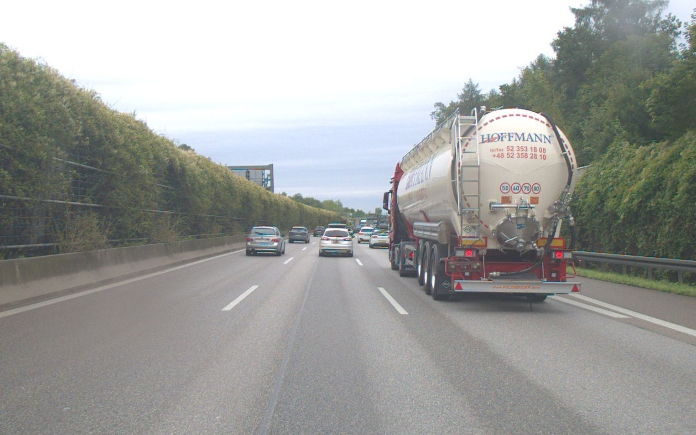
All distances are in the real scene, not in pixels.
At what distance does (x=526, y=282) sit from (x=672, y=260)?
952 centimetres

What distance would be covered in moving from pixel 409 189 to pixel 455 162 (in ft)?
26.2

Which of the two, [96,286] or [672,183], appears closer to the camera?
[96,286]

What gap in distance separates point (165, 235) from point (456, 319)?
58.0 ft

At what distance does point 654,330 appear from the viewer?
37.1ft

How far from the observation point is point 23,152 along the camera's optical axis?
51.5ft

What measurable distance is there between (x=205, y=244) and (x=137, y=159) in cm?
1180

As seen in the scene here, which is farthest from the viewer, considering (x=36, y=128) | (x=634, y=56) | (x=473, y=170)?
(x=634, y=56)

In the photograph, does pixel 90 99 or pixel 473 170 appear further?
pixel 90 99

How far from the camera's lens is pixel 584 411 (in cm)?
626

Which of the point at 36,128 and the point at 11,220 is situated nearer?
the point at 11,220

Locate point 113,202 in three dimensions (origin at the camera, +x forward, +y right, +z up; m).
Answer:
(22.39, -7.15, 0.43)

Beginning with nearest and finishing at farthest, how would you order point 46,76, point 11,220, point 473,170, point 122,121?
point 473,170 → point 11,220 → point 46,76 → point 122,121

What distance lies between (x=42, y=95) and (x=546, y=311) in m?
12.1

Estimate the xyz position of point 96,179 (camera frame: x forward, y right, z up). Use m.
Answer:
(21.22, -7.26, 1.04)

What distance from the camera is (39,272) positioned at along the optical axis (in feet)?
50.2

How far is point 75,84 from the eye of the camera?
20318 millimetres

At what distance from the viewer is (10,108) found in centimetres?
1468

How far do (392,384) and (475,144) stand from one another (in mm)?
6487

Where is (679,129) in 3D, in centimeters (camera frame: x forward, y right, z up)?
(2536, 1140, 287)

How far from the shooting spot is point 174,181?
104 ft

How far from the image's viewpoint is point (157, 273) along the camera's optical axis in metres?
23.2

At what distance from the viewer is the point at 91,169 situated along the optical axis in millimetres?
21106
